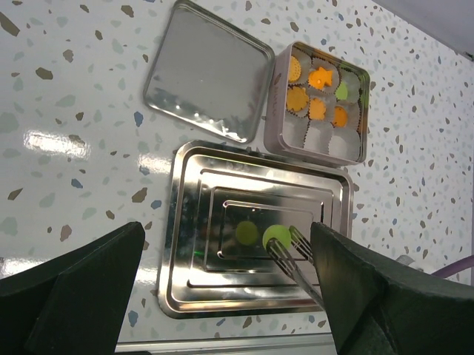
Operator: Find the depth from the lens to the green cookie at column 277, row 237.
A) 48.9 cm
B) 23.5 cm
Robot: A)
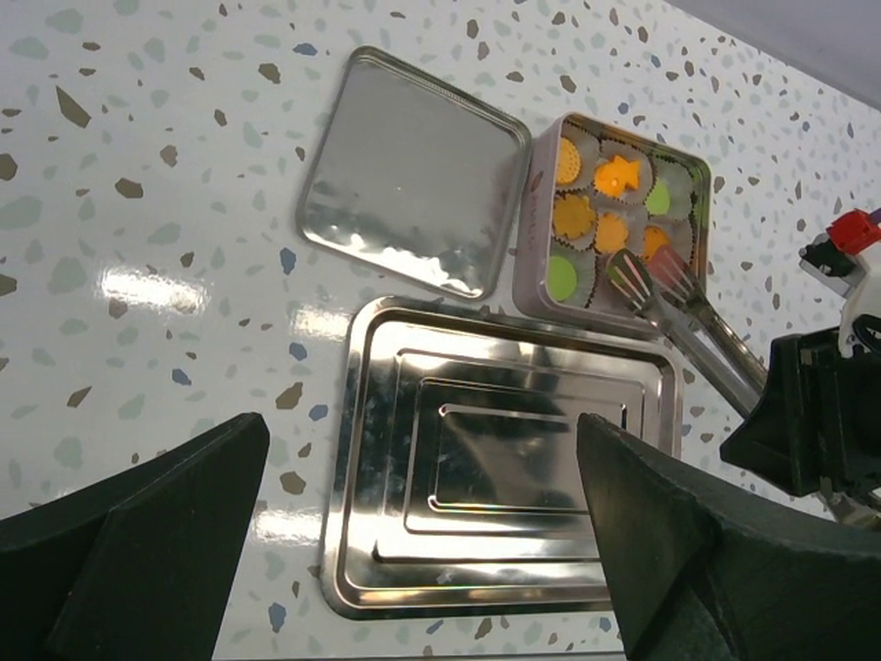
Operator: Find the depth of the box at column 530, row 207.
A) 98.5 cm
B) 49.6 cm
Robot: B)
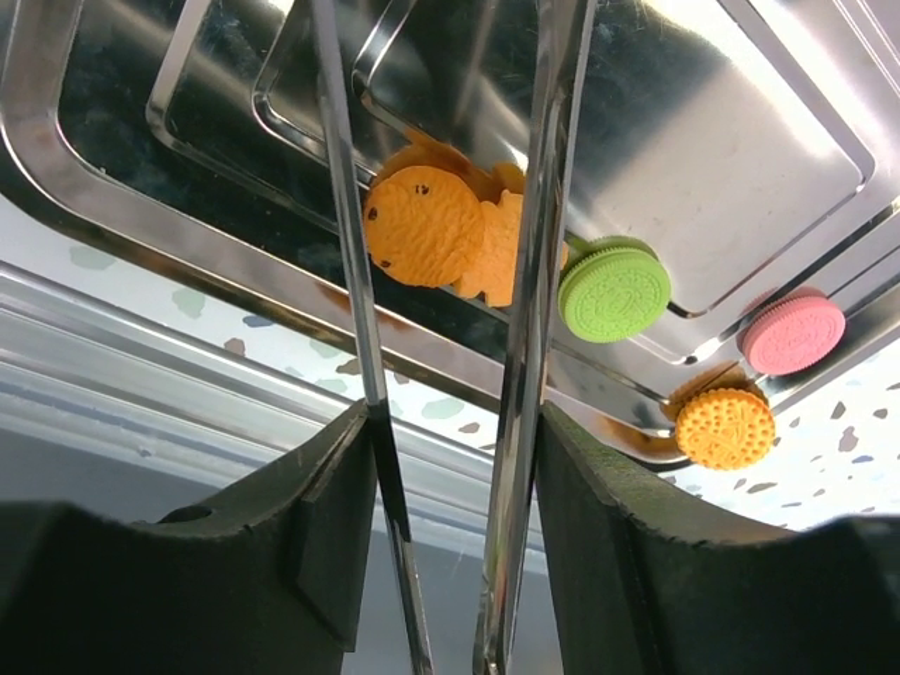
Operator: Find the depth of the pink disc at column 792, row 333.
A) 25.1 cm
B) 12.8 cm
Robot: A)
